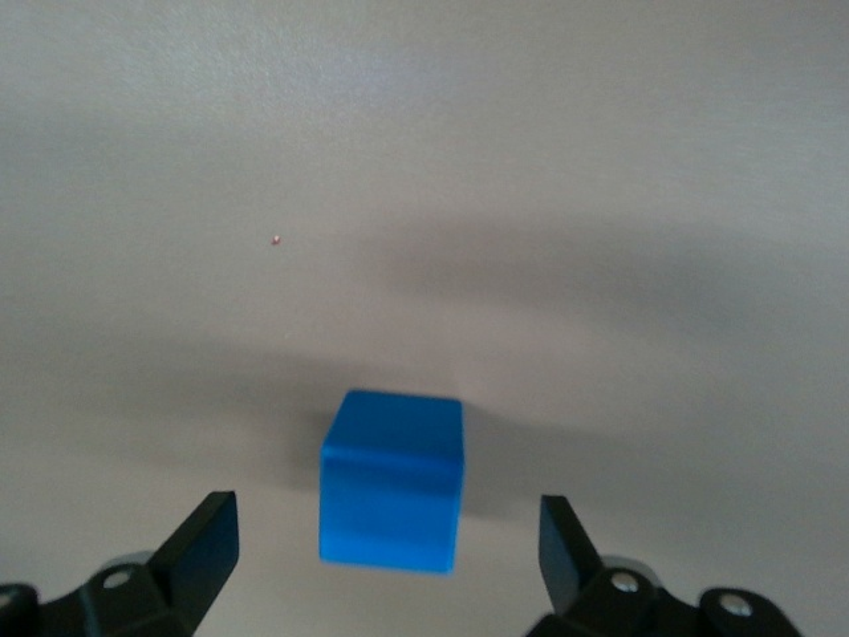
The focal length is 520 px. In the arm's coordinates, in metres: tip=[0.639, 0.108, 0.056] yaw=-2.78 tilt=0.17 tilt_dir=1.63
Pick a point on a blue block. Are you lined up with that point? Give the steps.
Blue block: pixel (393, 481)
Going straight down, the gripper lands at: (397, 483)
Offset right in the picture ~ -0.002 m
Offset up in the picture ~ 0.002 m
Picture right, in the arm's axes = (cos(yaw), sin(yaw)) = (cos(-2.78), sin(-2.78)) = (-0.935, -0.354)
Picture up, in the arm's axes = (-sin(yaw), cos(yaw)) = (0.354, -0.935)
Move = offset right * picture right + offset up * picture up = -0.002 * (-0.935, -0.354) + 0.002 * (0.354, -0.935) = (0.003, -0.001) m
New position = tip + move = (0.639, 0.108) + (0.003, -0.001) = (0.642, 0.107) m
Length of the move = sqrt(0.003**2 + (-0.001)**2) = 0.003 m
Lined up (within 0.02 m)? 0.003 < 0.02, so yes
